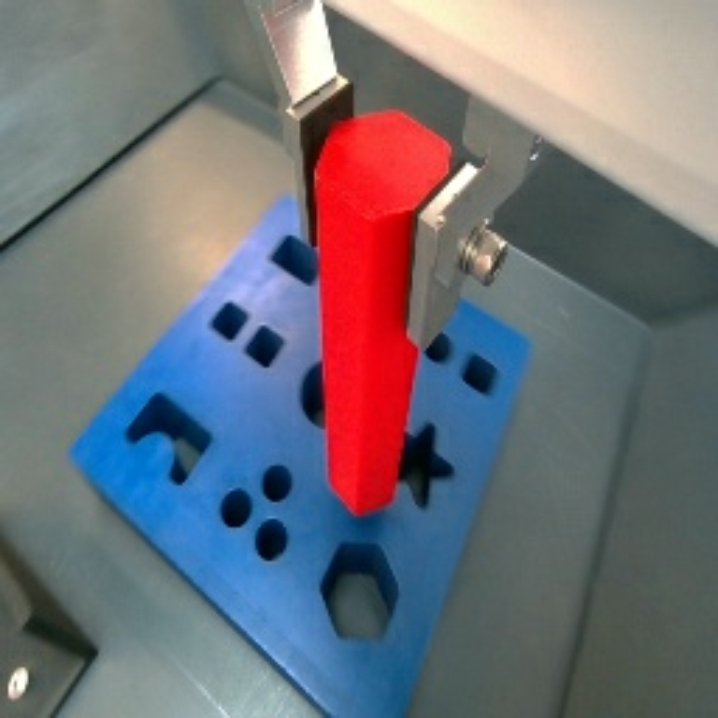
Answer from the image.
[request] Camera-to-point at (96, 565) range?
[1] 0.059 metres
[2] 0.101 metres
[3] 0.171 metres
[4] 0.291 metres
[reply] [4]
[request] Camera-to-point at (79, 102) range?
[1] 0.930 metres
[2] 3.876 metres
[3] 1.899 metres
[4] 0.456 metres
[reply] [4]
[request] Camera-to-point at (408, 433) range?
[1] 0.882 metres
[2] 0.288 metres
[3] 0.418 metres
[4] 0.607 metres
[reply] [2]
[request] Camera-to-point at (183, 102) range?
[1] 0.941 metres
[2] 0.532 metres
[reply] [2]
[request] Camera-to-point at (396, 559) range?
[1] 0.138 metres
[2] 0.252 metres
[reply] [2]
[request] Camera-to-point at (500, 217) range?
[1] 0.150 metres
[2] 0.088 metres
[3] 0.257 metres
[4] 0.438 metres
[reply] [4]
